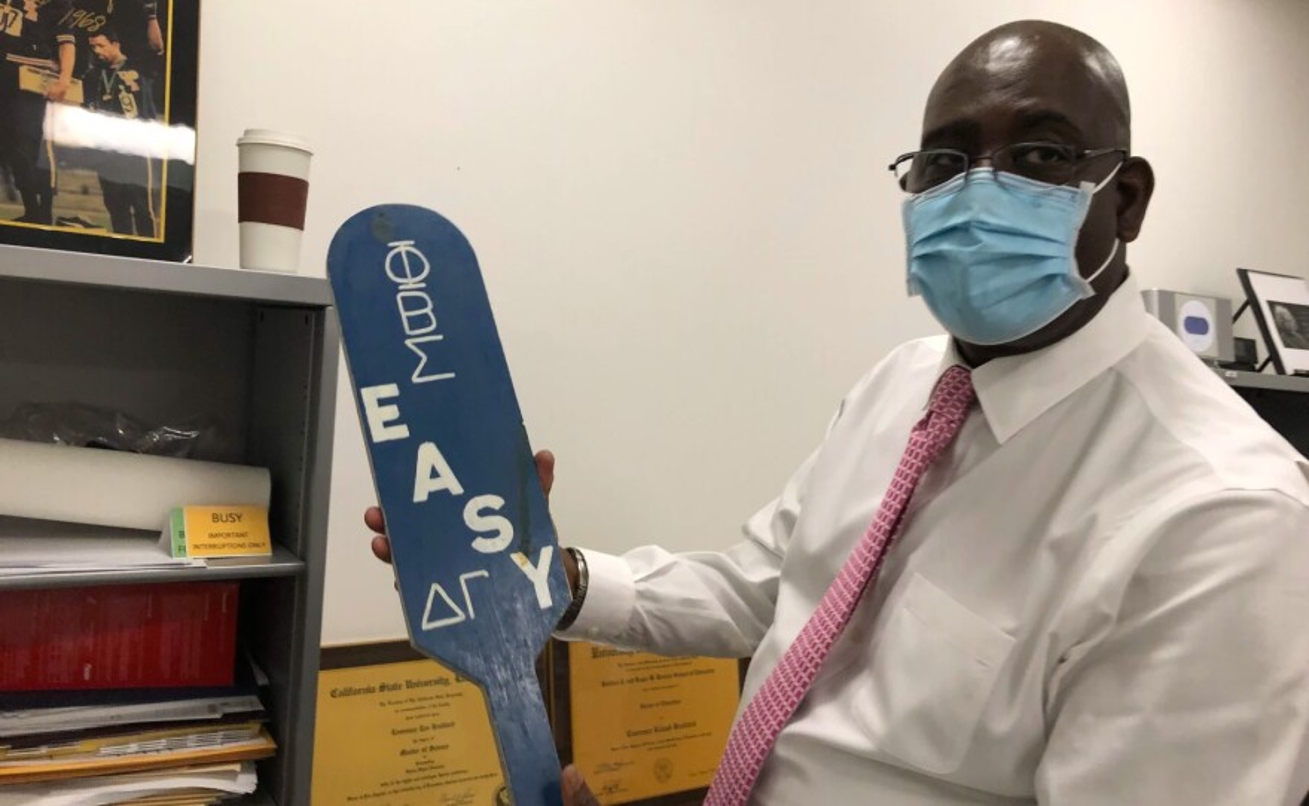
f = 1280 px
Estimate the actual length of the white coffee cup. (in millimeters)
120 mm.
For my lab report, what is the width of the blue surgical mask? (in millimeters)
159 mm.
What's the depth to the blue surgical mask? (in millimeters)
970 mm.
